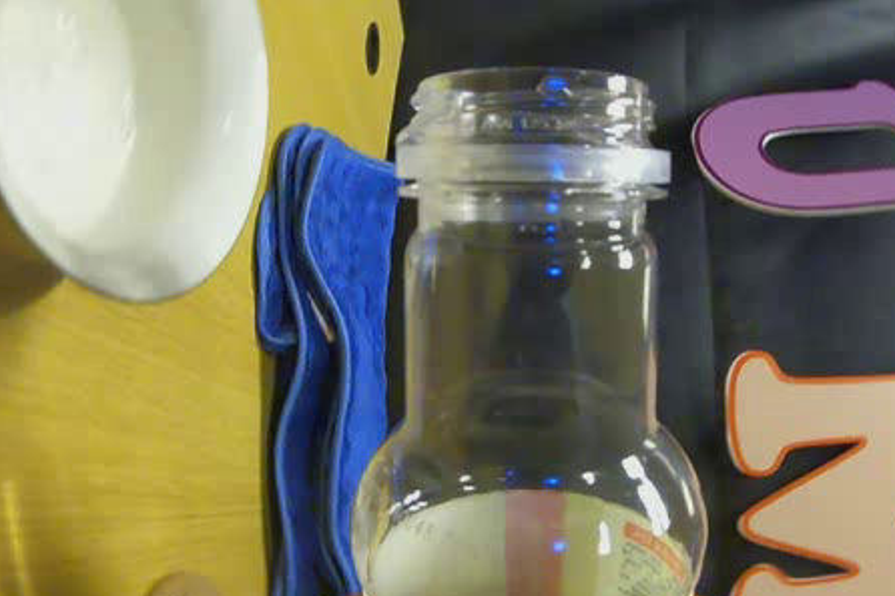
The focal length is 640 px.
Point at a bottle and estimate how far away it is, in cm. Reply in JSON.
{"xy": [524, 516], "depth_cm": 9.1}
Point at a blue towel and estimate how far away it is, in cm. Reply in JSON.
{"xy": [328, 209], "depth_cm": 38.5}
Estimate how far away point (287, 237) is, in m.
0.324
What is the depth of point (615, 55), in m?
0.670
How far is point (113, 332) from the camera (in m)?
0.198
